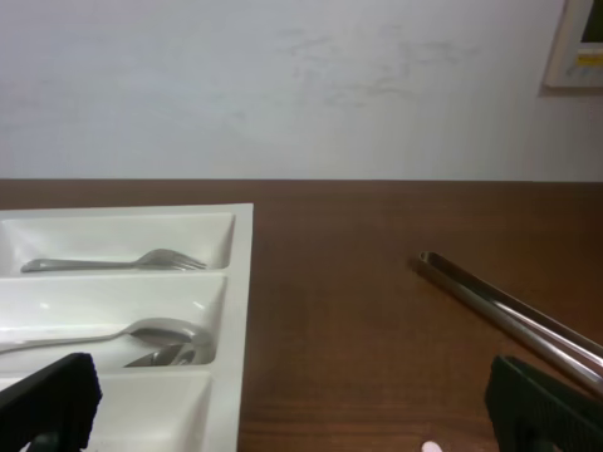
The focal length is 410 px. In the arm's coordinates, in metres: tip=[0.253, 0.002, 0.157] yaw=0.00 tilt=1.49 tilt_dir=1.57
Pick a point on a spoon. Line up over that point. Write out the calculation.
Spoon: pixel (161, 332)
Going straight down, the gripper lands: below the image
Error right in the image ≈ -0.104 m
Error up in the image ≈ 0.180 m
Image right, in the arm's axes = (cos(yaw), sin(yaw)) = (cos(0.00), sin(0.00)) = (1.000, 0.000)
Image up, in the arm's axes = (-sin(yaw), cos(yaw)) = (0.000, 1.000)
Move = error right × image right + error up × image up = -0.104 × (1.000, 0.000) + 0.180 × (0.000, 1.000) = (-0.104, 0.180) m
Goal = tip + move = (0.253, 0.002) + (-0.104, 0.180) = (0.149, 0.182) m
Distance to move = √((-0.104)² + 0.180²) = 0.208 m
Lined up to begin with (within 0.02 m)? 0.208 ≥ 0.02, so no
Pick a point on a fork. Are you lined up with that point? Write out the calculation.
Fork: pixel (161, 259)
Going straight down, the gripper lands: below the image
Error right in the image ≈ -0.133 m
Error up in the image ≈ 0.287 m
Image right, in the arm's axes = (cos(yaw), sin(yaw)) = (cos(0.00), sin(0.00)) = (1.000, 0.000)
Image up, in the arm's axes = (-sin(yaw), cos(yaw)) = (0.000, 1.000)
Move = error right × image right + error up × image up = -0.133 × (1.000, 0.000) + 0.287 × (0.000, 1.000) = (-0.133, 0.287) m
Goal = tip + move = (0.253, 0.002) + (-0.133, 0.287) = (0.120, 0.289) m
Distance to move = √((-0.133)² + 0.287²) = 0.316 m
Lined up (within 0.02 m)? 0.316 ≥ 0.02, so no
